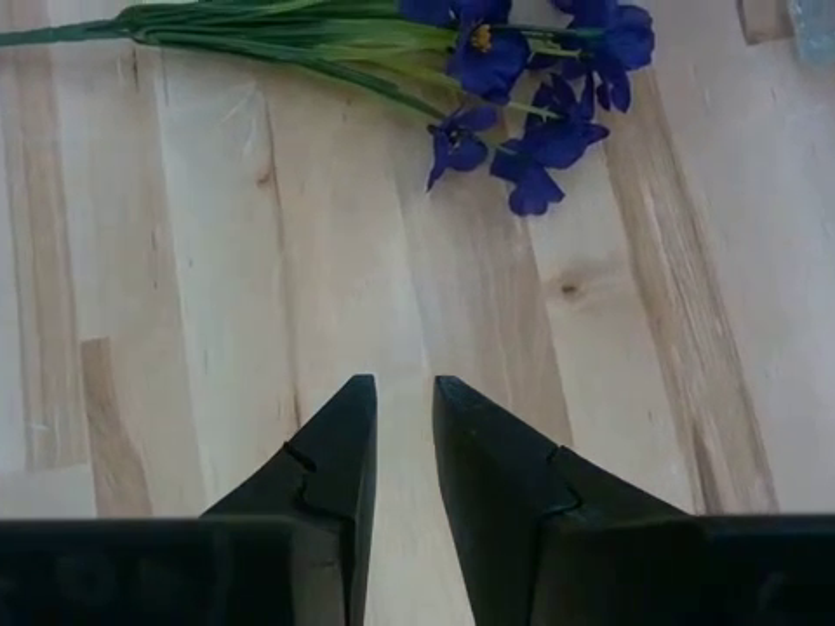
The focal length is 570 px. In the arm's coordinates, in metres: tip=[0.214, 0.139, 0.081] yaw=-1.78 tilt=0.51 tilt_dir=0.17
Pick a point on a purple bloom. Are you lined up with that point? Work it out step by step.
Purple bloom: pixel (460, 148)
Spot straight below the gripper: (445, 390)
Gap right in the picture ≈ 0.007 m
Gap up in the picture ≈ 0.084 m
Picture right, in the arm's axes = (cos(yaw), sin(yaw)) = (cos(-1.78), sin(-1.78)) = (-0.208, -0.978)
Picture up, in the arm's axes = (-sin(yaw), cos(yaw)) = (0.978, -0.208)
Move = gap right * picture right + gap up * picture up = 0.007 * (-0.208, -0.978) + 0.084 * (0.978, -0.208) = (0.081, -0.024) m
Goal = tip + move = (0.214, 0.139) + (0.081, -0.024) = (0.295, 0.115) m
Length of the move = sqrt(0.081^2 + (-0.024)^2) = 0.084 m
Lined up (within 0.02 m)? 0.084 >= 0.02, so no
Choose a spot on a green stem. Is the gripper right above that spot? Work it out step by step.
Green stem: pixel (84, 32)
Spot straight below the gripper: (445, 390)
Gap right in the picture ≈ -0.144 m
Gap up in the picture ≈ 0.145 m
Picture right, in the arm's axes = (cos(yaw), sin(yaw)) = (cos(-1.78), sin(-1.78)) = (-0.208, -0.978)
Picture up, in the arm's axes = (-sin(yaw), cos(yaw)) = (0.978, -0.208)
Move = gap right * picture right + gap up * picture up = -0.144 * (-0.208, -0.978) + 0.145 * (0.978, -0.208) = (0.172, 0.111) m
Goal = tip + move = (0.214, 0.139) + (0.172, 0.111) = (0.386, 0.250) m
Length of the move = sqrt(0.172^2 + 0.111^2) = 0.205 m
Lined up (within 0.02 m)? 0.205 >= 0.02, so no
